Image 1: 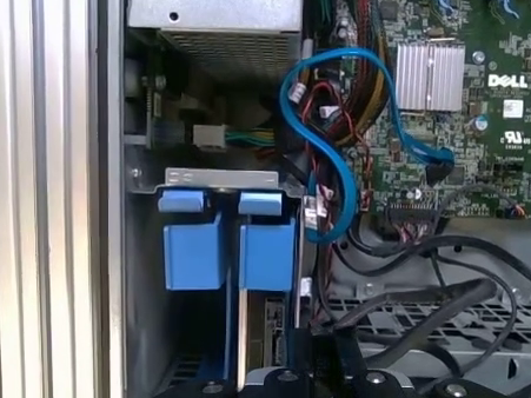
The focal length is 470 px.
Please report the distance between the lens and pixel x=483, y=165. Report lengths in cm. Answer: ~30.8 cm
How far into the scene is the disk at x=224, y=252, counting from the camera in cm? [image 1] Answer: ~19.3 cm
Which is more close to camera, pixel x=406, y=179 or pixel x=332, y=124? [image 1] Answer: Pixel x=332, y=124
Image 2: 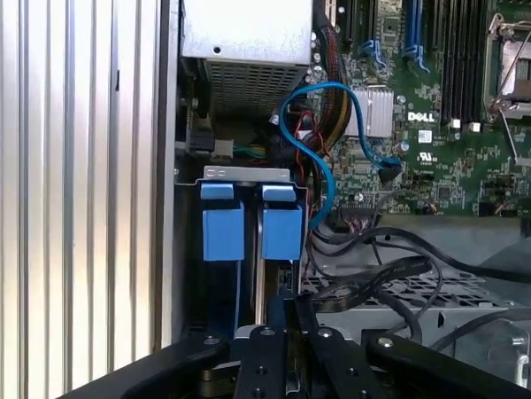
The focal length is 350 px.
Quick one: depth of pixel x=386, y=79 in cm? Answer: ~32.3 cm
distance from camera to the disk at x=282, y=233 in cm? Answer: ~18.1 cm
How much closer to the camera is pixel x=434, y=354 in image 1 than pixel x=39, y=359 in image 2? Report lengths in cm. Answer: 7.1 cm
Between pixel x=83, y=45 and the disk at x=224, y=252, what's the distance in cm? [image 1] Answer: ~22.2 cm
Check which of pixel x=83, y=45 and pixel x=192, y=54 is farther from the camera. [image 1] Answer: Pixel x=83, y=45
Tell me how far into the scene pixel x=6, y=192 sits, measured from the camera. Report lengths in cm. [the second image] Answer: ~30.3 cm
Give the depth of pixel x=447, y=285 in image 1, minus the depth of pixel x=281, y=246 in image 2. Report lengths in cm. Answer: 14.8 cm
